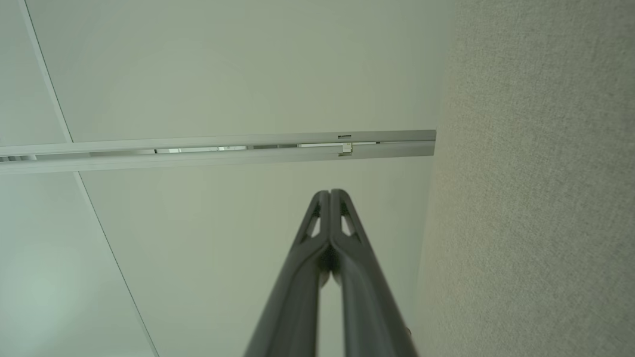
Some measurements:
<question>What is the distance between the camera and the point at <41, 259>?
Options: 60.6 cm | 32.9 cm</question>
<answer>60.6 cm</answer>
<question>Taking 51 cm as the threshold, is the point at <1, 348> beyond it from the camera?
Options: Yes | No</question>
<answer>Yes</answer>
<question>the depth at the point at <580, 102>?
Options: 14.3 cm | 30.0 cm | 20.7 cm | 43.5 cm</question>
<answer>14.3 cm</answer>
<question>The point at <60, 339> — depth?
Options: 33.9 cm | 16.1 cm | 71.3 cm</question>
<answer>71.3 cm</answer>
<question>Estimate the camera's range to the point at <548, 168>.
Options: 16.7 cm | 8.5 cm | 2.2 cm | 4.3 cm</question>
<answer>16.7 cm</answer>
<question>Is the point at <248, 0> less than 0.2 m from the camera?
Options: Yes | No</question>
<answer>No</answer>
